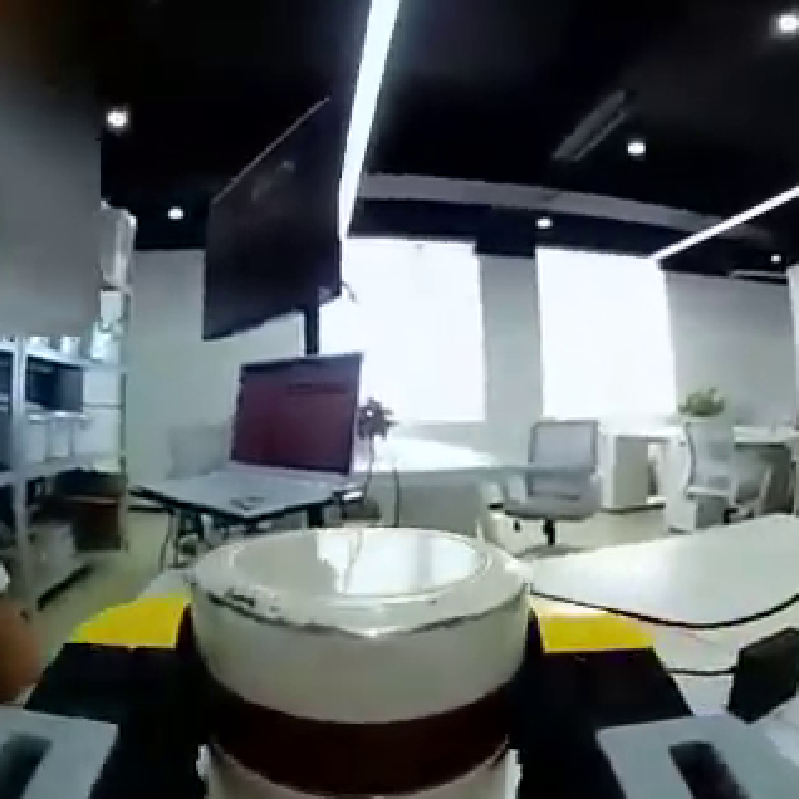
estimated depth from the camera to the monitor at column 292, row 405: 1015 millimeters.
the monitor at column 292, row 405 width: 216 millimeters.
